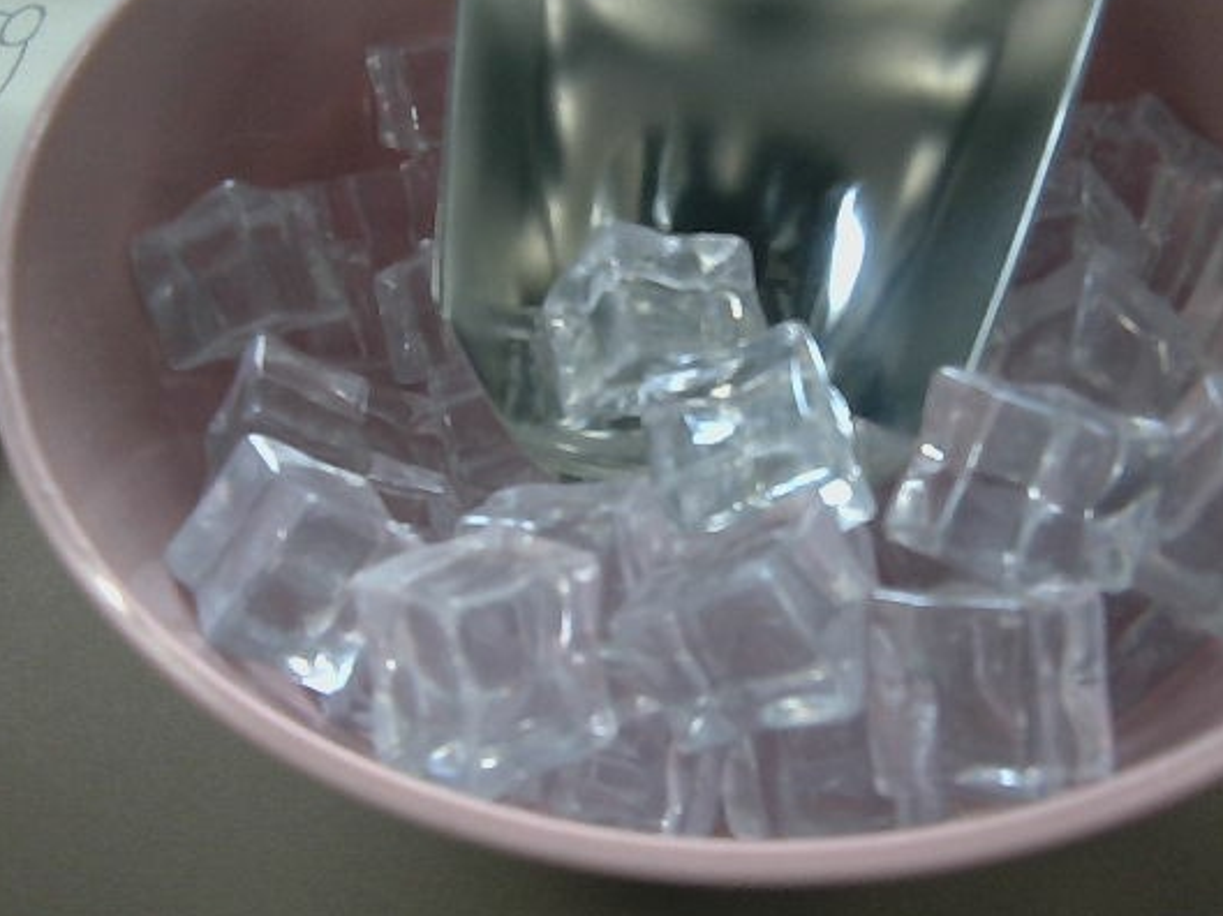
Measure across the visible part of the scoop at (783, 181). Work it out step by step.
Actual size ≈ 9.7 cm
Endpoints: (445, 181), (1041, 181)
Size in pixels = 1041 − 445 = 596 px
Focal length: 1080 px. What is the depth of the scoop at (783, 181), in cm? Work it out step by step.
Distance from the camera = focal length × actual size ÷ size in pixels = 1080 × 9.7 ÷ 596 = 17.6 cm
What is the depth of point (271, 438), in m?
0.166
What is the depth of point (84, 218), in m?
0.162
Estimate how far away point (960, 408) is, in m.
0.147
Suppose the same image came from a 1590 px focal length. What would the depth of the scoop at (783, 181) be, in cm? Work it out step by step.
Distance from the camera = focal length × actual size ÷ size in pixels = 1590 × 9.7 ÷ 596 = 25.9 cm
